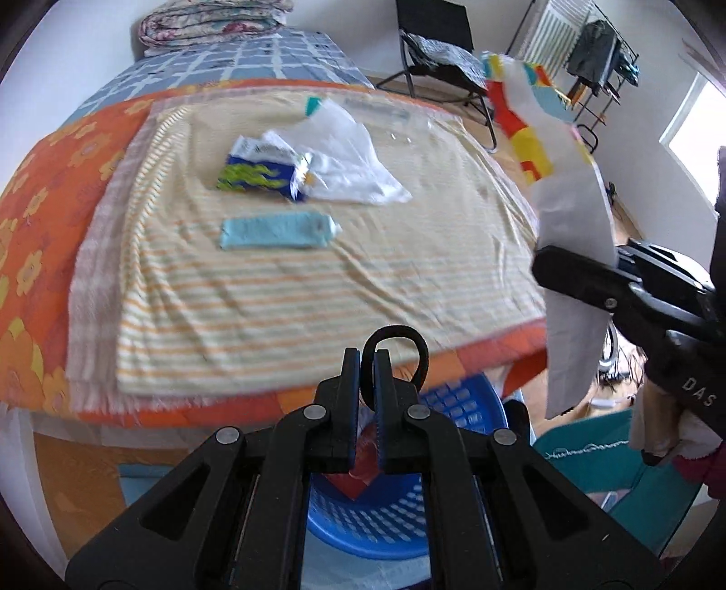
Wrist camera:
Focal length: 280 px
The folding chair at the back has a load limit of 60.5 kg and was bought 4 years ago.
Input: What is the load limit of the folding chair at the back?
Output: The folding chair's load limit is 60.5 kg.
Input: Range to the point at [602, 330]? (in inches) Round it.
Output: In this image, the depth of the point at [602, 330] is roughly 4 inches.
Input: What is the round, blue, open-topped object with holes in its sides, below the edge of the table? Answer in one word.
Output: Basket
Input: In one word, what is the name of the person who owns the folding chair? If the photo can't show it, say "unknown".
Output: Unknown
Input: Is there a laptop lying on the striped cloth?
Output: No, there is no laptop on the striped cloth.
